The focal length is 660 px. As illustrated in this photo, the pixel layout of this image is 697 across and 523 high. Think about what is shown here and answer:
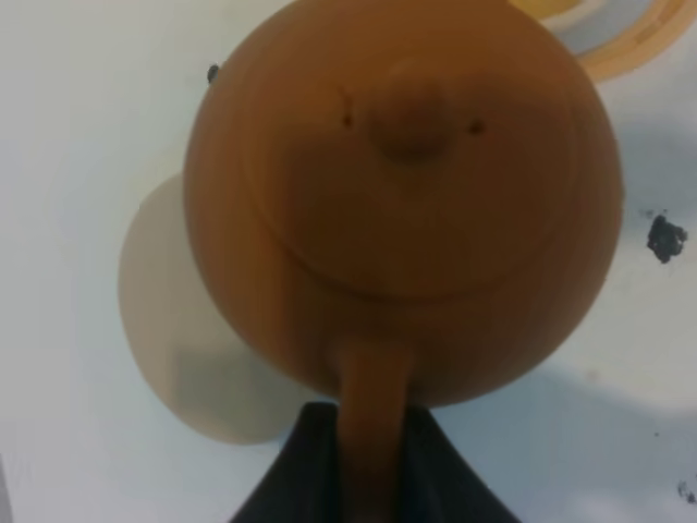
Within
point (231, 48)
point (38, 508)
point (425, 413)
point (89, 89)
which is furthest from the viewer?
point (38, 508)

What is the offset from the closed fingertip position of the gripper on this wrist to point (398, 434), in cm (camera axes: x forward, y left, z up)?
(-2.5, -0.3, 0.5)

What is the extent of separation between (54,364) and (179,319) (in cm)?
9.6

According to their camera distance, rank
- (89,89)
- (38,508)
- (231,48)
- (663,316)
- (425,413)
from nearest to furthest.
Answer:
(425,413), (663,316), (231,48), (89,89), (38,508)

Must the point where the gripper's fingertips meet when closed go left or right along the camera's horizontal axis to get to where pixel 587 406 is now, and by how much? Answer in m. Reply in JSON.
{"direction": "right", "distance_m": 0.068}

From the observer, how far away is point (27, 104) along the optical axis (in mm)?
314

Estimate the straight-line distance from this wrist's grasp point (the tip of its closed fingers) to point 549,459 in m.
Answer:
0.109

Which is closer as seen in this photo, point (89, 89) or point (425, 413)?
point (425, 413)

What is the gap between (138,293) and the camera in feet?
0.939

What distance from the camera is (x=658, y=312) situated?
0.189 meters

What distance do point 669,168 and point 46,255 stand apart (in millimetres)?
273

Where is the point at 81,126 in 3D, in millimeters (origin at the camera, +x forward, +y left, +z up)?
(298, 122, 62)

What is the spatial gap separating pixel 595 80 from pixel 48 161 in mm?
246

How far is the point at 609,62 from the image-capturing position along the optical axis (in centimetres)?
17.5

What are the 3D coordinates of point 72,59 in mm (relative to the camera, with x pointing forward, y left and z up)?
(295, 125, 91)

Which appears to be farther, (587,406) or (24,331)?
(24,331)

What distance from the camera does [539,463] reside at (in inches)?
8.37

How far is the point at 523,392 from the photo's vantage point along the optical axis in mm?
212

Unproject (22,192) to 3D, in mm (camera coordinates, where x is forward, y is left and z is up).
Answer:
(324, 161, 35)

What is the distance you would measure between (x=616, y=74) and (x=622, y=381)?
0.088 metres

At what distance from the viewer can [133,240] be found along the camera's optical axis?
0.933ft

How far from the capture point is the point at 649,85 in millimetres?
180

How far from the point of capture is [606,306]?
0.644ft

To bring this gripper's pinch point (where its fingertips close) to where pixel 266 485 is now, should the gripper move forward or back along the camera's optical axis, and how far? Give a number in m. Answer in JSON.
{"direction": "back", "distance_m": 0.033}

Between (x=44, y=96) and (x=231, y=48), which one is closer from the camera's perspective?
(x=231, y=48)

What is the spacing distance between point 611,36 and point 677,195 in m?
0.046
